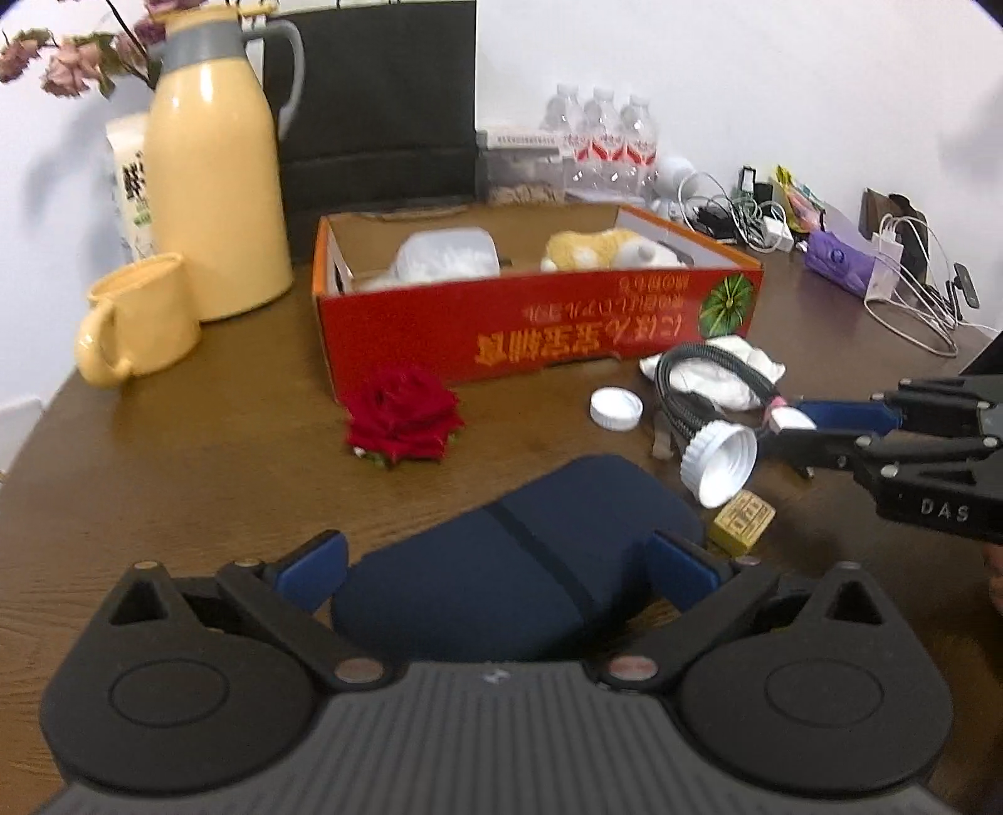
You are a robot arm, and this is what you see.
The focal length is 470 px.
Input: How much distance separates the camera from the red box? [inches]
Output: 10.8 inches.
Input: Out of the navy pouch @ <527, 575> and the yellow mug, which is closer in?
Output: The navy pouch.
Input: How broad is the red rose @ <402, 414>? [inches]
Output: 2.1 inches.
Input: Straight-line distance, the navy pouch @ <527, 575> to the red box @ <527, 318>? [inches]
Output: 6.7 inches.
